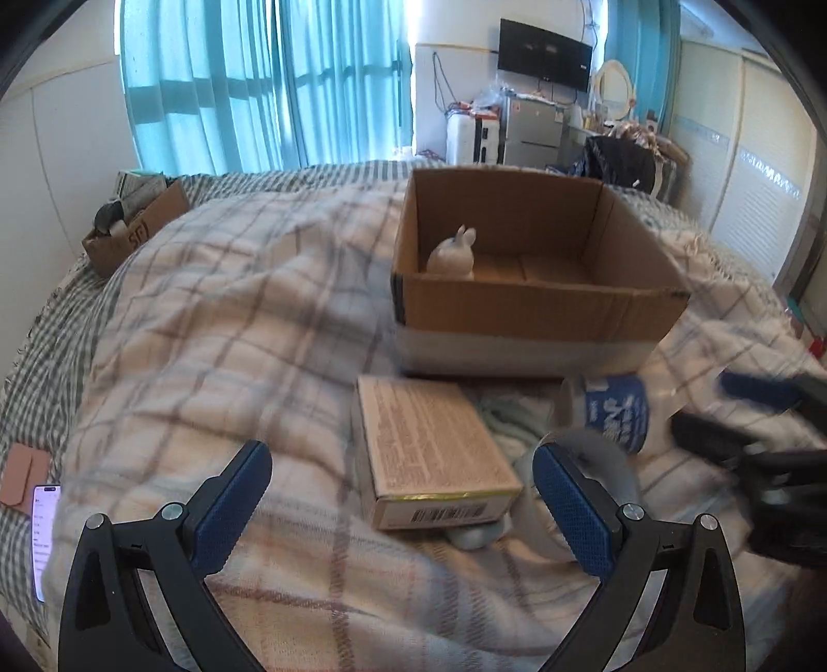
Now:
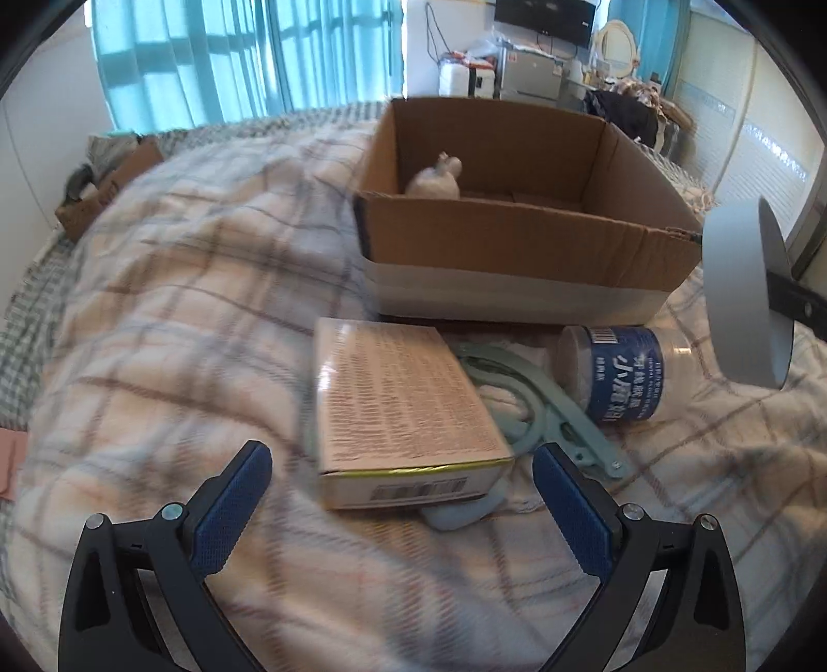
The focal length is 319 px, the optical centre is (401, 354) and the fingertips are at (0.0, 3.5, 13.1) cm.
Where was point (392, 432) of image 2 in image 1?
[428, 468]
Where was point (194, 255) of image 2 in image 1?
[239, 309]
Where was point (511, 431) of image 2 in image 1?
[520, 468]
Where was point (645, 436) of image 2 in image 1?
[636, 470]
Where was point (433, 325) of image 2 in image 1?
[454, 381]
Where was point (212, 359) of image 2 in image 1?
[269, 405]
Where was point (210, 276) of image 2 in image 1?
[254, 330]
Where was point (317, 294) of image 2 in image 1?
[352, 351]
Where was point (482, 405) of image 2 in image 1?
[496, 447]
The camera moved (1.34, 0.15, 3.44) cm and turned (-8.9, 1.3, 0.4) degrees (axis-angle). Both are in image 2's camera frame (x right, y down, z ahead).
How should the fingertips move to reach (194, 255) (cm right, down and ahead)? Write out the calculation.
In image 1: (239, 309)
Lens distortion: too large to triangulate
Depth by eye ≈ 18.8 cm
Right of the camera ≈ -15.1 cm
Down from the camera ≈ -7.2 cm
From the fingertips = (right, down, depth) − fingertips = (-15.1, -7.2, 18.8) − (0.0, 3.5, 13.1) = (-15.1, -10.7, 5.7) cm
Would the fingertips close on that exact spot? no
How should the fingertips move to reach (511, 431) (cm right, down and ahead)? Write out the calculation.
In image 1: (520, 468)
Lens distortion: too large to triangulate
Depth by eye ≈ 15.7 cm
Right of the camera ≈ 5.8 cm
Down from the camera ≈ 4.1 cm
From the fingertips = (right, down, depth) − fingertips = (5.8, 4.1, 15.7) − (0.0, 3.5, 13.1) = (5.8, 0.6, 2.6) cm
Would the fingertips close on that exact spot? no
